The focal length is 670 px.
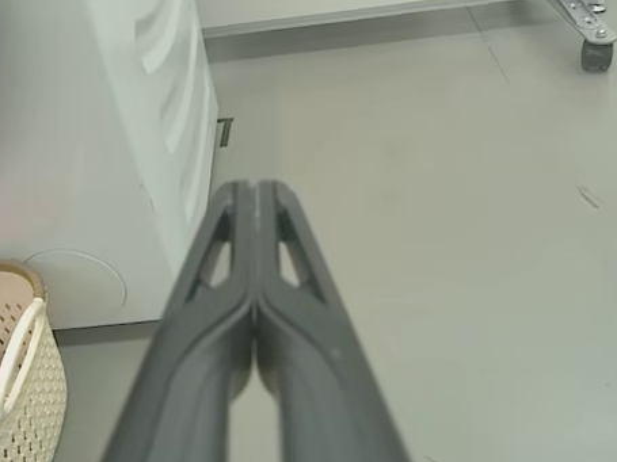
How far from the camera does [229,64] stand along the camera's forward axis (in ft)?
3.994

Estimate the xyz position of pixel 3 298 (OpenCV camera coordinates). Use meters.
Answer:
(-0.289, 0.065, 0.601)

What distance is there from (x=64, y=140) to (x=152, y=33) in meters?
0.190

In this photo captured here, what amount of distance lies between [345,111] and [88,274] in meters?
0.532

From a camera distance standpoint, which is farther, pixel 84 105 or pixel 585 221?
pixel 585 221

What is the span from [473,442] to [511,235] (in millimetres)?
272

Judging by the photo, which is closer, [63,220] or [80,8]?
[80,8]

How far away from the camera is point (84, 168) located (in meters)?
0.553

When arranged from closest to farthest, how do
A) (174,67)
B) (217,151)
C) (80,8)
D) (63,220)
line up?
1. (80,8)
2. (63,220)
3. (174,67)
4. (217,151)

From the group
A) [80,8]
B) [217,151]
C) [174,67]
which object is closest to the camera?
[80,8]

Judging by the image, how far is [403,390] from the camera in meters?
0.622

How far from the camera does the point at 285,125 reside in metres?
1.024

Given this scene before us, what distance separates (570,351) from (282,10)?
702 mm

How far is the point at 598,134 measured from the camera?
896 millimetres

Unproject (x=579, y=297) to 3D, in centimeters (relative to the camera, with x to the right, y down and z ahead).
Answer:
(26.0, 6.4, 68.8)

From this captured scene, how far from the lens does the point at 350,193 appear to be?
865 mm

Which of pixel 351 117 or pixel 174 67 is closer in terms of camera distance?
pixel 174 67

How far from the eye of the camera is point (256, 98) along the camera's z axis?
1.101 metres

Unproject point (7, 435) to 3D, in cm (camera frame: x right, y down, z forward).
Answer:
(-22.7, 15.4, 48.3)

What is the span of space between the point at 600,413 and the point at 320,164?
47.5 cm

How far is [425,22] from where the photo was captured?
1.246m

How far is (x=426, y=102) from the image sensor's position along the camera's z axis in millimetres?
1024

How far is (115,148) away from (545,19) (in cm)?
90.4
